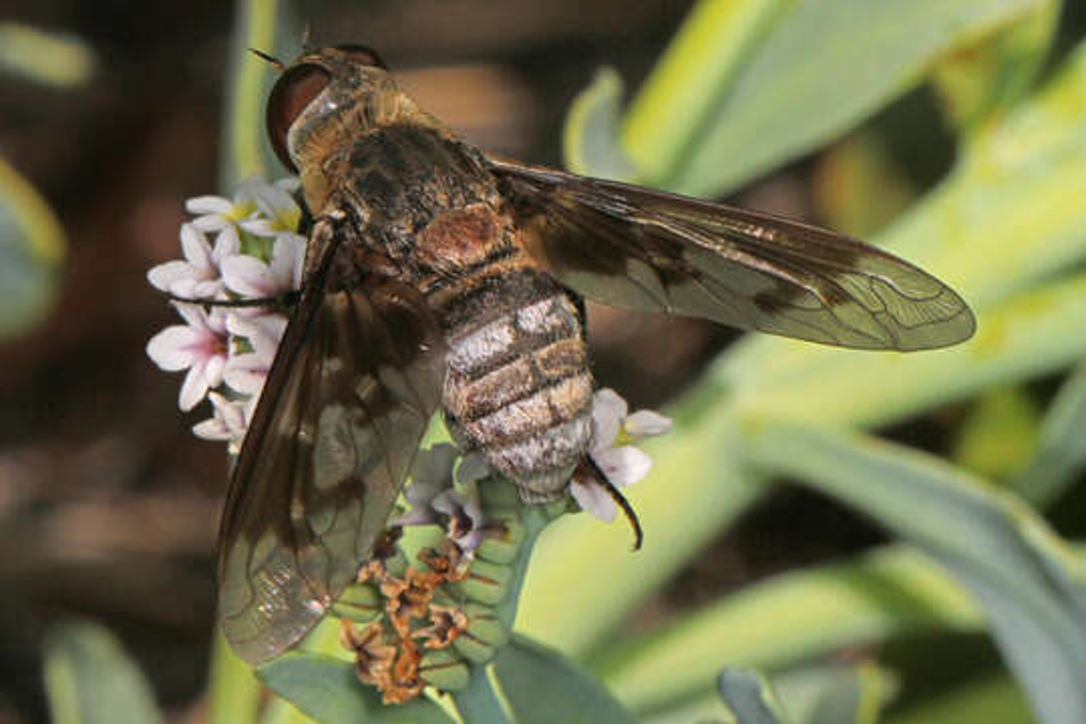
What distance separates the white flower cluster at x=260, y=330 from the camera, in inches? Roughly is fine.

approximately 3 in

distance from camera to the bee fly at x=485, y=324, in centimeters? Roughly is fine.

approximately 7 cm

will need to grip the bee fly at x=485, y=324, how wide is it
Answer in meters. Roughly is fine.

approximately 0.02 m

